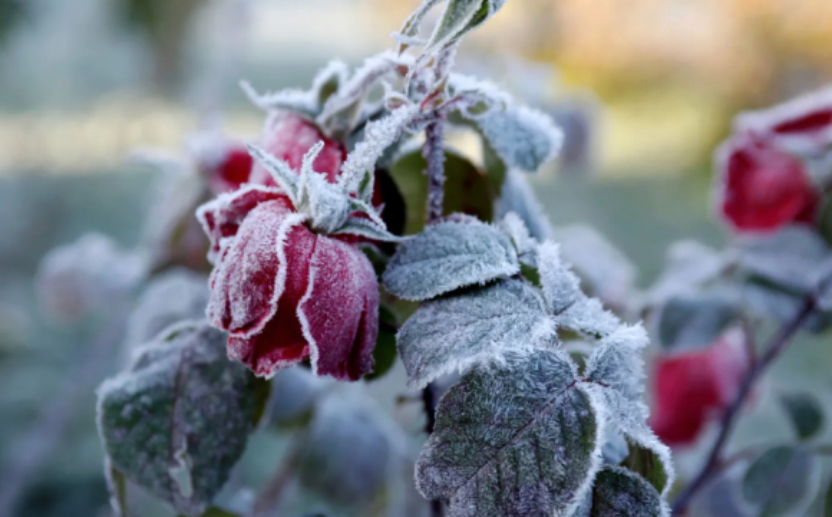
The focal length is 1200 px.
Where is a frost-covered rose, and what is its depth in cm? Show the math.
Location: (293, 272)
Edge pixels: (261, 151), (319, 372)
Size in the image = sqrt((319 - 261)^2 + (372 - 151)^2) = 228 px
Physical size ≈ 5.7 cm
Distance = focal length * physical size / size in the image = 1200 * 5.7 / 228 = 30.0 cm
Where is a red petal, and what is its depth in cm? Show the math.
Location: (340, 310)
Edge pixels: (337, 240), (343, 379)
Size in the image = sqrt((343 - 337)^2 + (379 - 240)^2) = 139 px
Physical size ≈ 3.5 cm
Distance = focal length * physical size / size in the image = 1200 * 3.5 / 139 = 30.2 cm
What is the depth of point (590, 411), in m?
0.292
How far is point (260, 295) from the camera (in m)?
0.296
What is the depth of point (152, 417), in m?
0.359
